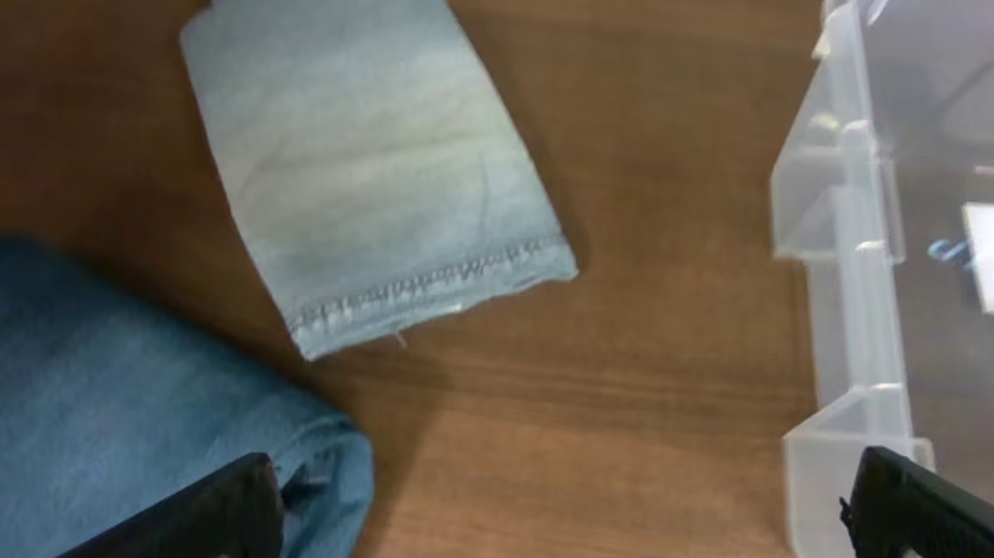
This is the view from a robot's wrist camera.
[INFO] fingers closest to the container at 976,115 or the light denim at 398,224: The light denim.
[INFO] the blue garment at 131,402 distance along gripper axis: 13.8 centimetres.
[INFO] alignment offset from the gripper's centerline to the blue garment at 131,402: Left 19.6 centimetres and down 9.4 centimetres.
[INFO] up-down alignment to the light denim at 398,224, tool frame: Down 4.1 centimetres.
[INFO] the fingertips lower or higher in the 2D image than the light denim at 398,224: Lower.
